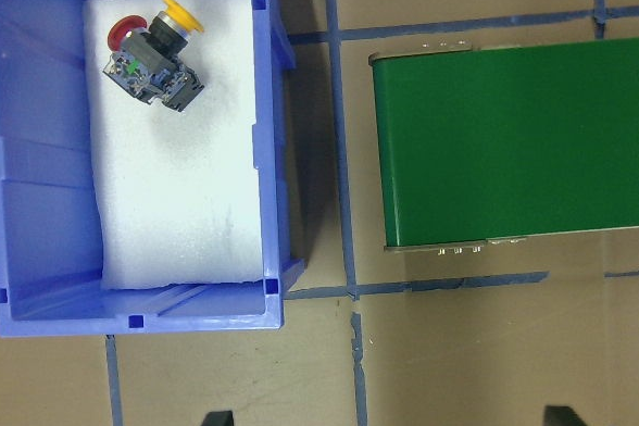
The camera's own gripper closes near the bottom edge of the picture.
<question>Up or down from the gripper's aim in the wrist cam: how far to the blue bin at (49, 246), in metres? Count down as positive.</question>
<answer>-0.026</answer>
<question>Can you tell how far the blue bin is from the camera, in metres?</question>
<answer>0.393</answer>
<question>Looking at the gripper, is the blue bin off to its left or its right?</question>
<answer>left</answer>
